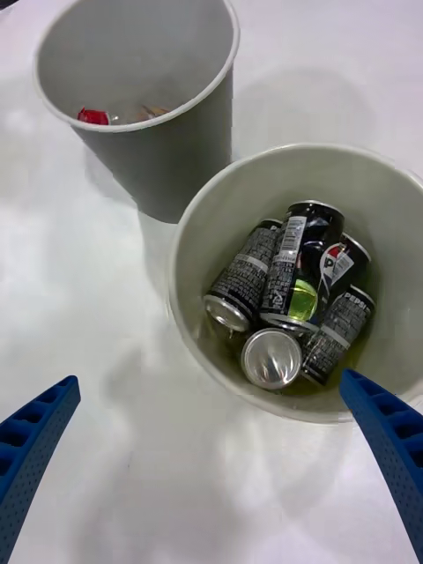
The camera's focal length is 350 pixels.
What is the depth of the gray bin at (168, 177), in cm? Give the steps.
True size ≈ 18.6 cm
Opposite edges: (52, 111), (232, 111)
Size in pixels = 232 − 52 = 180 px
Distance = focal length × true size / size in pixels = 350 × 18.6 / 180 = 36.2 cm
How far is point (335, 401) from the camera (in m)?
0.26
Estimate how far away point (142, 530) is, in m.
0.40
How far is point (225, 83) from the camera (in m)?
0.32
